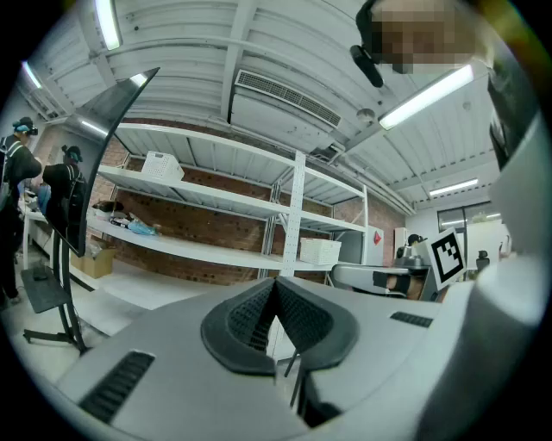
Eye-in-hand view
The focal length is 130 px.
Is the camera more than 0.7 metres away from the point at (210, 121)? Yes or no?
Yes.
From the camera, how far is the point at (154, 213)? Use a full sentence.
The photo places the point at (154, 213) at a depth of 1.16 metres.
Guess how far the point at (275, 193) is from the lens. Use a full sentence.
Measured from the camera, the point at (275, 193) is 1.62 metres away.
